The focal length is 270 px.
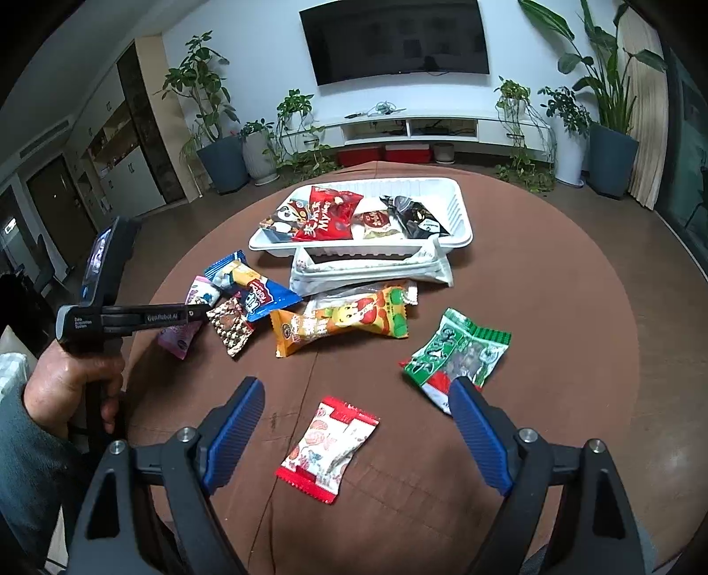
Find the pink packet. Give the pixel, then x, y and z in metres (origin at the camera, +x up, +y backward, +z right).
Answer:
(202,290), at (0.018, -0.289, -0.181)

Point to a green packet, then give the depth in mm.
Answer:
(460, 349), 200 mm

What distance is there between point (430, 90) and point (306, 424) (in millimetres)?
2431

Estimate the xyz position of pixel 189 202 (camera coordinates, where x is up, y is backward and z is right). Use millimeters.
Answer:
(1239, -2653, -1961)

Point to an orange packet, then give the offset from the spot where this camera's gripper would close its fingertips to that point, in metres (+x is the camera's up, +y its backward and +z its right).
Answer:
(340, 320), offset (0.024, -0.092, -0.011)

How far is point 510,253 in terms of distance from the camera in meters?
0.28

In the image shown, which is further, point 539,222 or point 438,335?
point 539,222

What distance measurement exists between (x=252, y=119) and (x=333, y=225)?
2543 millimetres

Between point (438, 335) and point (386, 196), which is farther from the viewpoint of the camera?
point (386, 196)

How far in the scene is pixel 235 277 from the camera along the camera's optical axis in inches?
11.02

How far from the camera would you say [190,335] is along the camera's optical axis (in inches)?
10.24

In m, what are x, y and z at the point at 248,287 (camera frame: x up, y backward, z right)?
(0.019, -0.267, -0.109)

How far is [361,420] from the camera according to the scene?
178 mm

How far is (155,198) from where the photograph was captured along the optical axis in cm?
265.3

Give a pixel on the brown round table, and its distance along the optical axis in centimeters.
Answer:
(552, 309), 21.3 centimeters

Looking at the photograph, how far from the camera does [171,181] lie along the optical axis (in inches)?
96.70

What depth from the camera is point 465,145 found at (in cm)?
180.8

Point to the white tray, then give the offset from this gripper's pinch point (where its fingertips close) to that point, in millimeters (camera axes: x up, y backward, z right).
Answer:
[460, 207], offset (165, -191, 139)

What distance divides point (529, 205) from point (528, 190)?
151.2 cm

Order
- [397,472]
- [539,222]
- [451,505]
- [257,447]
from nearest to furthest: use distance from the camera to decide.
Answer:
1. [451,505]
2. [397,472]
3. [257,447]
4. [539,222]

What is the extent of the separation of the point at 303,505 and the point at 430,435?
98mm

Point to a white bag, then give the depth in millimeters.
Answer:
[371,270], 255 millimeters

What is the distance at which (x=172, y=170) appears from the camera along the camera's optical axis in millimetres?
2337
